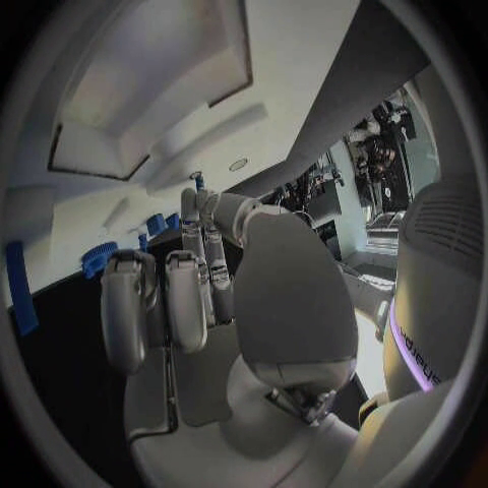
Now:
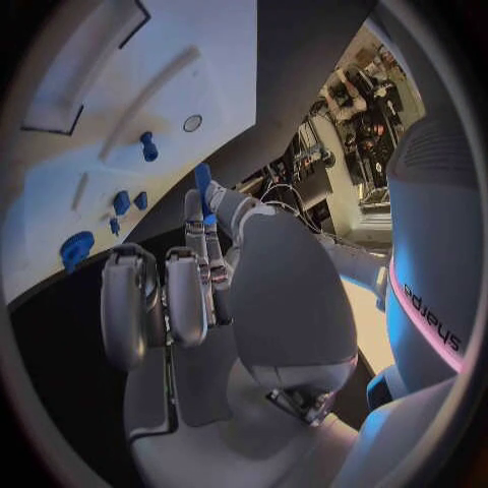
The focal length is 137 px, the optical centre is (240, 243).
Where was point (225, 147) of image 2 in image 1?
[254, 177]
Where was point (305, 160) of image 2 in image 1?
[317, 178]
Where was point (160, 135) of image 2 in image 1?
[208, 174]
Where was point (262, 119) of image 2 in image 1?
[292, 155]
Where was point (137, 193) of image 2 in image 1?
[170, 214]
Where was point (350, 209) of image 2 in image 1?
[356, 231]
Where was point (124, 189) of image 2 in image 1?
[160, 212]
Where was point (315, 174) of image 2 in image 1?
[326, 194]
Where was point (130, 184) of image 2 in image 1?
[167, 208]
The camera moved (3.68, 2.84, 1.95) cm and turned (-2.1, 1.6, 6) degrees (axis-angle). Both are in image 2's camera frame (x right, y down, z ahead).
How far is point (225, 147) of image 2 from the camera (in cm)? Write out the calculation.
Same point in image 1: (254, 177)
Lens distortion: too large to triangulate
Depth by eye ≈ 22.9 cm
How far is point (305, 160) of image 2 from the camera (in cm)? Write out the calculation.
Same point in image 1: (317, 178)
Lens distortion: too large to triangulate
Depth by eye ≈ 136.0 cm
